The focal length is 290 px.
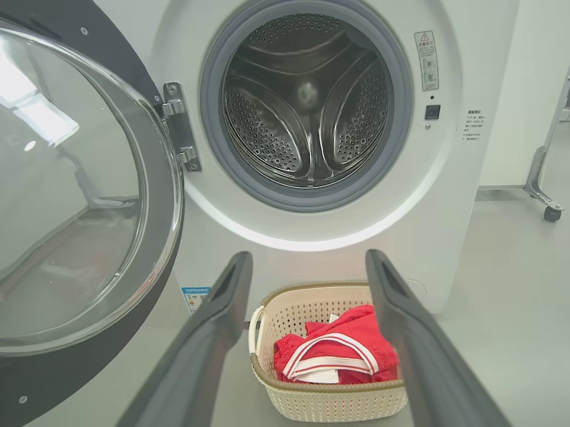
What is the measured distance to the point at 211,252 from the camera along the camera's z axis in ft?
1.911

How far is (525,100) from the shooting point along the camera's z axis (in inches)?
35.58

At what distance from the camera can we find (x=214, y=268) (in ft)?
1.960

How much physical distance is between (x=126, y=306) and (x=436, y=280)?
565 mm

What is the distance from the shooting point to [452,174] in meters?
0.478

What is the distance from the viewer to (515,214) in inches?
44.27

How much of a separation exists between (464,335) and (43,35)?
87.6 cm

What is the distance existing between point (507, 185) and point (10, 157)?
4.624ft

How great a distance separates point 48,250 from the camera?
0.299 meters

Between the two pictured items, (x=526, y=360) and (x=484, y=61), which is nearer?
(x=484, y=61)

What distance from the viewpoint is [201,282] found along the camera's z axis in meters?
0.620

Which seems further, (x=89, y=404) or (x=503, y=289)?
(x=503, y=289)

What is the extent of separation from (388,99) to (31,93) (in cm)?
43.5

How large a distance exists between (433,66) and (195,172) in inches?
16.29

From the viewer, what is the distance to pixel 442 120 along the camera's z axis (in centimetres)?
44.7

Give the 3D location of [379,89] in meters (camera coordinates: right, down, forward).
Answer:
(0.152, -0.199, 0.463)

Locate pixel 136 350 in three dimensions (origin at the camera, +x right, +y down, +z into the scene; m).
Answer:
(-0.289, 0.268, 0.569)

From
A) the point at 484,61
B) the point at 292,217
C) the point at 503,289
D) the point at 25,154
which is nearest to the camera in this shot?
the point at 25,154

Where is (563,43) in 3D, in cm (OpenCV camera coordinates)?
(84.7, -52.4, 81.3)

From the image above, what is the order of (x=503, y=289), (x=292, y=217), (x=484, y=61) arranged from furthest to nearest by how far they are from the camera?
(x=503, y=289)
(x=292, y=217)
(x=484, y=61)

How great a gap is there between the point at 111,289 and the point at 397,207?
1.478 ft

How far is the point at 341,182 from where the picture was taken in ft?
1.699
